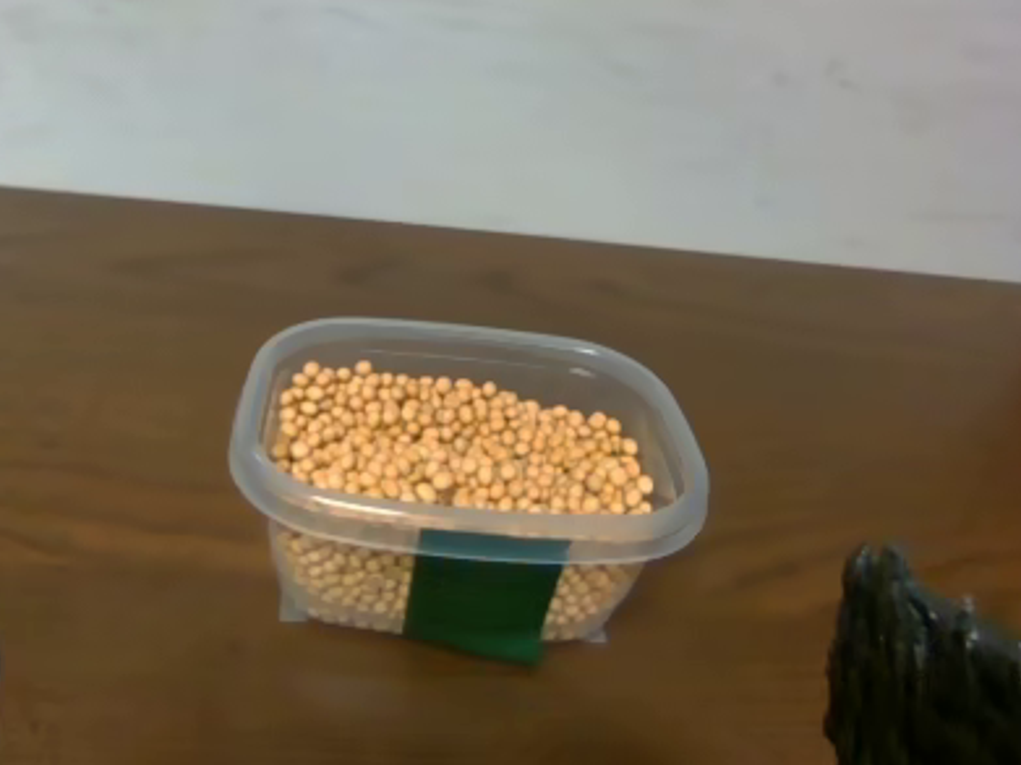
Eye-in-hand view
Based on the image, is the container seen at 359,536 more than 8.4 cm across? Yes.
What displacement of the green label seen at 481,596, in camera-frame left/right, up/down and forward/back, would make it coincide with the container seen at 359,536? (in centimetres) Left by 3.9 cm, up by 2.4 cm and back by 2.0 cm.
